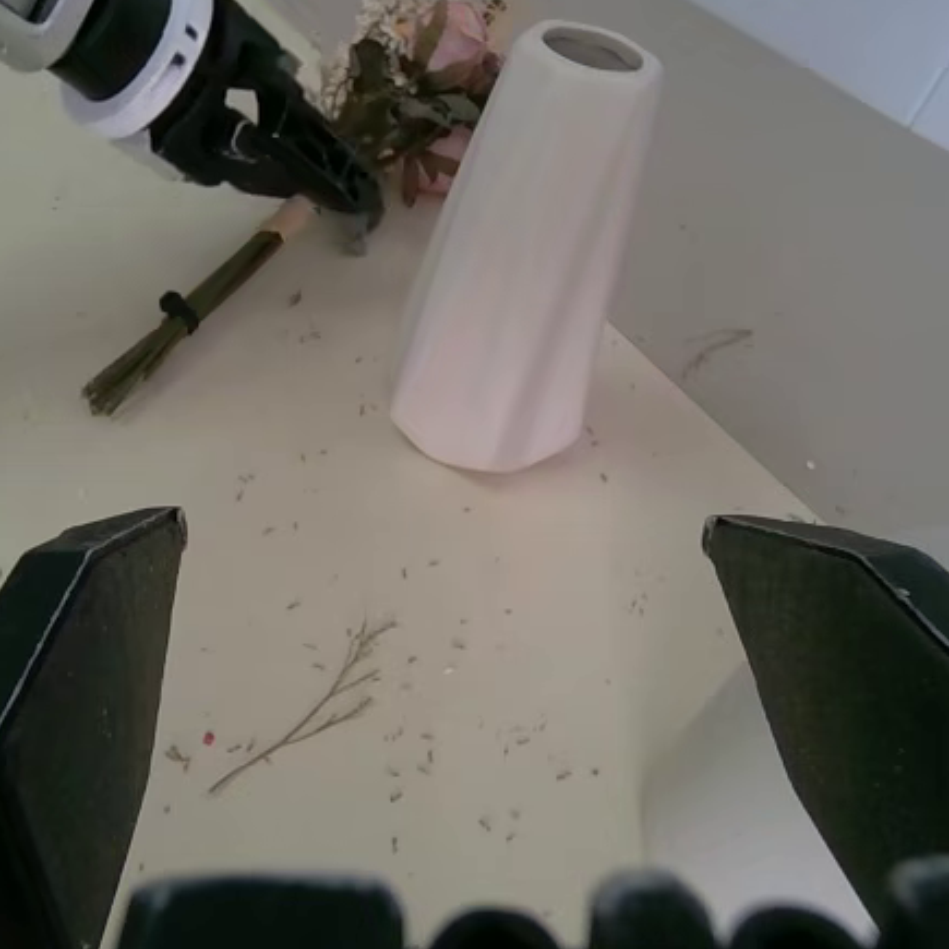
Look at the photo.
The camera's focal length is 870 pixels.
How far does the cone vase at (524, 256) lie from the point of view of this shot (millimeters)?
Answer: 255 mm
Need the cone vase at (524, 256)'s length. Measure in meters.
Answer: 0.144 m
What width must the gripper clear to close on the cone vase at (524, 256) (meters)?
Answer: 0.057 m
